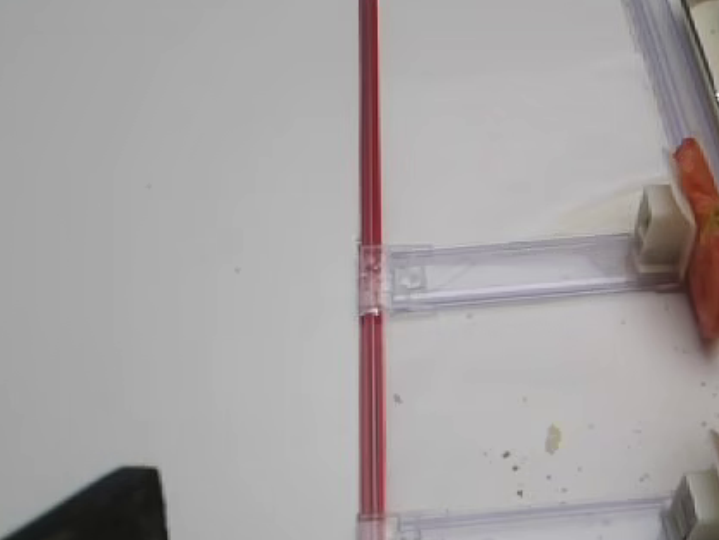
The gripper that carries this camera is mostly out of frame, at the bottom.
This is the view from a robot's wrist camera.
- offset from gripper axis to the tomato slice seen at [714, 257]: right by 3.9 in, down by 1.2 in
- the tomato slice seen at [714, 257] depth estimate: 13.8 in
